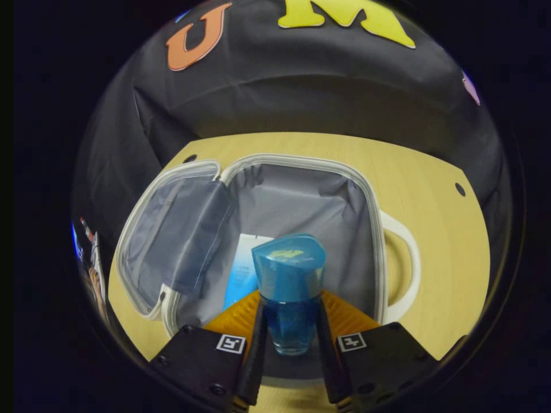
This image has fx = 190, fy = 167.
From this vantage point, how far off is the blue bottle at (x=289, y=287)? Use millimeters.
The depth is 94 mm.

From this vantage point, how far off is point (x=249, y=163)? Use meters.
0.282 m, roughly.

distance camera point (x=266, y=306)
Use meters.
That's 0.104 m.

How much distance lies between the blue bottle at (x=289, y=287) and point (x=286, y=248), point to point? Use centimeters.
Straight line: 2.4 cm.

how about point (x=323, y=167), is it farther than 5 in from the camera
Yep

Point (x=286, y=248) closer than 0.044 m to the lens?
Nope

